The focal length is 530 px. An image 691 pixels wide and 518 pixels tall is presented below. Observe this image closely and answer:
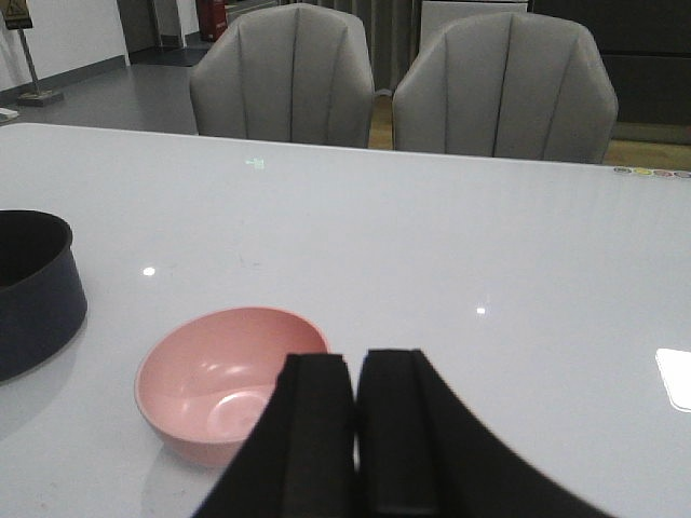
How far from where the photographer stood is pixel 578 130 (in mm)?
1151

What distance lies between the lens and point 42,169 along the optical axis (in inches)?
33.16

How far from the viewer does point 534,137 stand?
48.54 inches

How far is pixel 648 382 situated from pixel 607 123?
812 millimetres

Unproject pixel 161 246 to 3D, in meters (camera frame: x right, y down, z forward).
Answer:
(-0.214, 0.000, 0.630)

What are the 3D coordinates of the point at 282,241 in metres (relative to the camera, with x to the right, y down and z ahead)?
(-0.073, -0.006, 0.642)

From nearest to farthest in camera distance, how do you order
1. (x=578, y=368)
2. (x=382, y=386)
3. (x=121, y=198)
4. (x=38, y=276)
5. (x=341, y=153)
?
(x=382, y=386) → (x=38, y=276) → (x=578, y=368) → (x=121, y=198) → (x=341, y=153)

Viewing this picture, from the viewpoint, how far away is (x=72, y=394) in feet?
1.40

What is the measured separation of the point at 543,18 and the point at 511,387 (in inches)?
41.85

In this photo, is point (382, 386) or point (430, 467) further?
point (382, 386)

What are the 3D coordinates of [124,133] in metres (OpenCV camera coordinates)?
(-0.405, -0.211, 0.995)

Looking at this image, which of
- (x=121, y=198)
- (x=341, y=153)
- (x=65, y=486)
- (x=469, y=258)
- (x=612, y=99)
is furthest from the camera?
(x=612, y=99)

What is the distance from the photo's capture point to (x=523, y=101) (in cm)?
123.1

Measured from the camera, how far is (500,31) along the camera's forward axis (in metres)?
1.24

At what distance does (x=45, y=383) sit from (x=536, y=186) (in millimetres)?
653

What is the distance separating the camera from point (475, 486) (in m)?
0.08

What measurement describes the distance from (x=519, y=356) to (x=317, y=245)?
26.6 centimetres

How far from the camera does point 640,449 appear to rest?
14.92 inches

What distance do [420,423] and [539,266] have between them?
53.4 centimetres

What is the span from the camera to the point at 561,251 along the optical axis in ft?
2.02

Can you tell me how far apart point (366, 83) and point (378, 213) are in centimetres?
64.9

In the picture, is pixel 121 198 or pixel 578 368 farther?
pixel 121 198
